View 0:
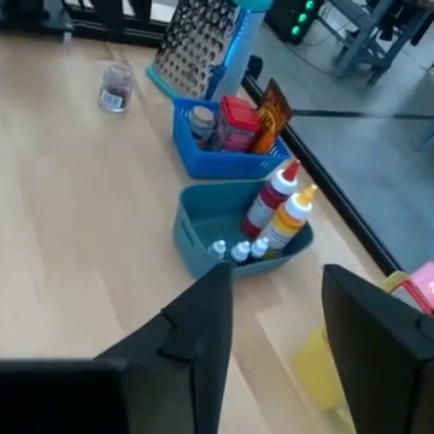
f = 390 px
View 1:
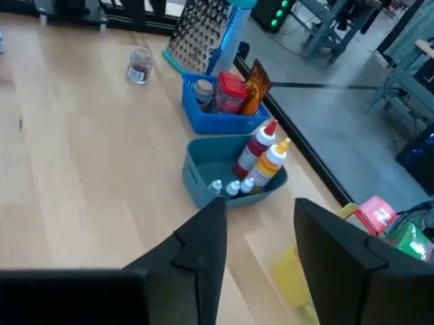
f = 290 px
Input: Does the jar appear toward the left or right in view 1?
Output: left
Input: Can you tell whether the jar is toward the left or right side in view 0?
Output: left
